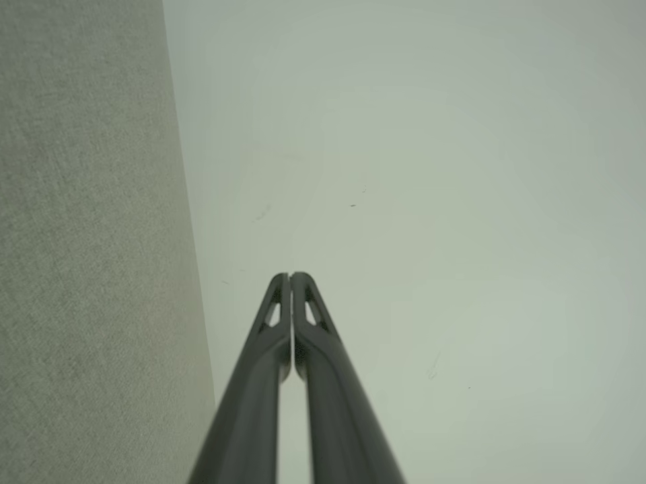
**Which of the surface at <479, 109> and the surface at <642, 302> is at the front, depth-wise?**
The surface at <479, 109>

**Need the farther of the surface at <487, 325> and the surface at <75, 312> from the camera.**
The surface at <487, 325>

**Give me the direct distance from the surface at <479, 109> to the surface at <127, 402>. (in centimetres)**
62.1 cm

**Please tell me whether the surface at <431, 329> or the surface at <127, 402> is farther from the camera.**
The surface at <431, 329>

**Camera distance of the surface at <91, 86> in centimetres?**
18.1 cm

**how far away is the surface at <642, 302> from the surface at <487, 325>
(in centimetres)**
29.7 cm

